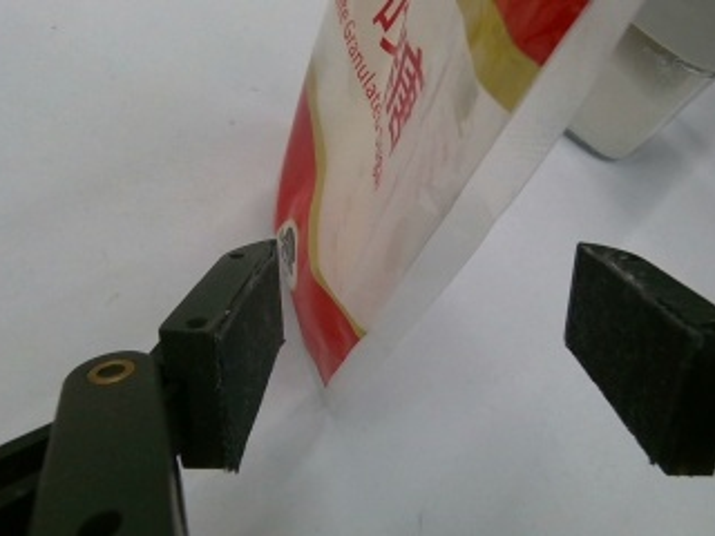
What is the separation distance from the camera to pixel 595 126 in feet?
0.85

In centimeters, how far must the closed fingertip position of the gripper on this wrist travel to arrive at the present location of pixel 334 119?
5.4

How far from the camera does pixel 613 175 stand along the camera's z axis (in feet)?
0.89

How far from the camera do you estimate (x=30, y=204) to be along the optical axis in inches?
7.00

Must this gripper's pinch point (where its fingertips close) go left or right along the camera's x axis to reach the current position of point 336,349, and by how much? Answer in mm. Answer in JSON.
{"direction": "left", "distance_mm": 21}

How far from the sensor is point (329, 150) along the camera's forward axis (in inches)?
5.57

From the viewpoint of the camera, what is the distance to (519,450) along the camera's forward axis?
0.18 metres

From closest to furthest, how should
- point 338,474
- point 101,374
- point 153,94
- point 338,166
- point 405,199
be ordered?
point 101,374 < point 405,199 < point 338,166 < point 338,474 < point 153,94

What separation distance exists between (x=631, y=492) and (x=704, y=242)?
0.518 feet

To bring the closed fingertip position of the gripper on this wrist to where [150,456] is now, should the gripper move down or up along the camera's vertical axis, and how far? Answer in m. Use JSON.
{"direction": "down", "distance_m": 0.019}

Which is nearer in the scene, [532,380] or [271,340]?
[271,340]

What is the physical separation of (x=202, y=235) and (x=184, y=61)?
0.315 ft

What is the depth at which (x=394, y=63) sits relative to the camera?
0.11 metres

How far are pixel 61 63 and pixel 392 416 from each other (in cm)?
20.1

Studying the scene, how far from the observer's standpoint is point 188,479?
0.15 m

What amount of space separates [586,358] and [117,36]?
9.41 inches

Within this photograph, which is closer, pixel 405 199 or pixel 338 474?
pixel 405 199

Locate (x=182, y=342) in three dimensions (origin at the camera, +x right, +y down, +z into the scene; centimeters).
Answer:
(-2.6, 1.1, 7.2)

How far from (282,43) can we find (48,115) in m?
0.12

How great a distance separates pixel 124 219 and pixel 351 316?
0.11 metres

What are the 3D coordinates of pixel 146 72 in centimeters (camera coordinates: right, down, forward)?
(-9.5, -8.8, 22.1)

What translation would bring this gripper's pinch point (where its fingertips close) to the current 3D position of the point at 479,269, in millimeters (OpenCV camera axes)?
(40, -2, 103)

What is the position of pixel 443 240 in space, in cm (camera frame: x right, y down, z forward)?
(1.6, -0.5, 9.2)

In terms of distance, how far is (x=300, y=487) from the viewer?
155 millimetres

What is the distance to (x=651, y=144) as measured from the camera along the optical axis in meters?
0.29

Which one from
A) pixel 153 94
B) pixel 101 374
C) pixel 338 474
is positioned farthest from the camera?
pixel 153 94

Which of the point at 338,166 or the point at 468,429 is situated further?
the point at 468,429
